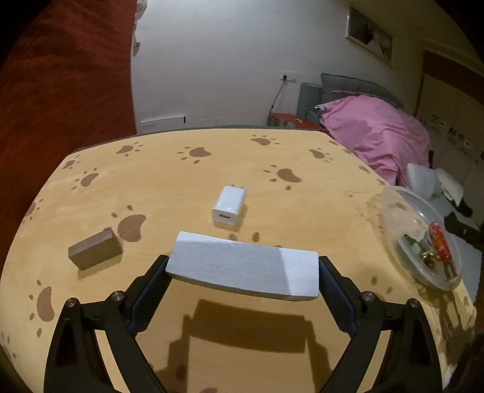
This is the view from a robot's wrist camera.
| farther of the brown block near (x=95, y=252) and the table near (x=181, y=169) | The table. |
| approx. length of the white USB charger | 2 inches. |
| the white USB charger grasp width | 1 inch. |
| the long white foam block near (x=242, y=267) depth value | 4 inches. |
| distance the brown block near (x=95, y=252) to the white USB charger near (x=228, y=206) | 6 inches. |
